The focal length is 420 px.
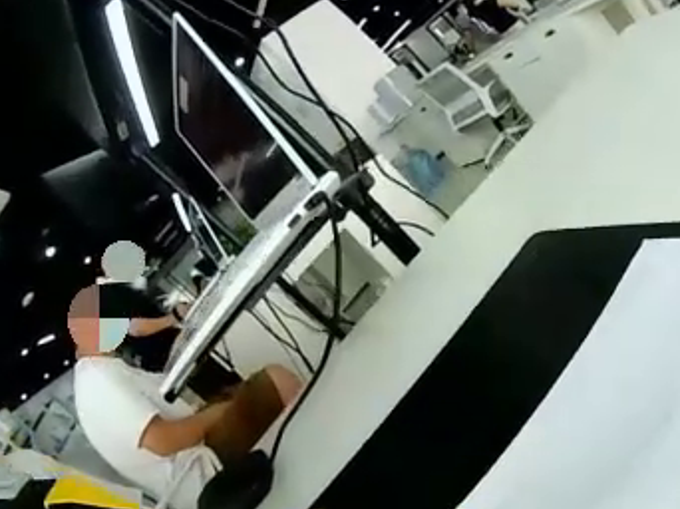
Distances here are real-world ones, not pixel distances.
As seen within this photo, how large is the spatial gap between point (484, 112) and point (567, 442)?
10.043 ft

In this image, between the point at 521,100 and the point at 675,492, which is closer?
the point at 675,492

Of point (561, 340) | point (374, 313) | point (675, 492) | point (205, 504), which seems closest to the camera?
point (675, 492)

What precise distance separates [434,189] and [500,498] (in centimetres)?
373.0

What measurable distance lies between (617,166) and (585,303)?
161 millimetres

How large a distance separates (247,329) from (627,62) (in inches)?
65.23

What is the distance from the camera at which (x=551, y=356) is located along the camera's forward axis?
7.54 inches

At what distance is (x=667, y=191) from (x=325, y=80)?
436.7 centimetres

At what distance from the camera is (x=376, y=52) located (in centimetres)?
430.6

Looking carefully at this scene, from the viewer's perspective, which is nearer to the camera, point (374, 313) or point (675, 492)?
point (675, 492)

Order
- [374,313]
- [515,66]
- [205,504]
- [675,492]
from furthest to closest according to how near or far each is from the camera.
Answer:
1. [515,66]
2. [374,313]
3. [205,504]
4. [675,492]

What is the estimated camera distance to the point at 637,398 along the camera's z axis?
129 mm

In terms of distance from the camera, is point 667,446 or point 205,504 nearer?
point 667,446

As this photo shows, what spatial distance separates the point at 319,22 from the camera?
429.6 cm

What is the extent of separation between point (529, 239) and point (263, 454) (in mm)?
294

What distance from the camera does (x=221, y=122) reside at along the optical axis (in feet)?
1.553

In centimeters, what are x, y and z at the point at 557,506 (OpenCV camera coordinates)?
(8.1, 9.1, 12.0)

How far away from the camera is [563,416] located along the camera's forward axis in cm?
15.4

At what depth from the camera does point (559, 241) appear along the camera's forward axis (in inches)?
10.66

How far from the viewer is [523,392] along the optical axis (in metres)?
0.187

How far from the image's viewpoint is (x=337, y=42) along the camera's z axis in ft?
14.028

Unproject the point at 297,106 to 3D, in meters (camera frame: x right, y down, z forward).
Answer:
(-0.496, -1.680, 4.516)

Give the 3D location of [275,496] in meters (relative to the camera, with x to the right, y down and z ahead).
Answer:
(-0.056, 0.189, 0.292)
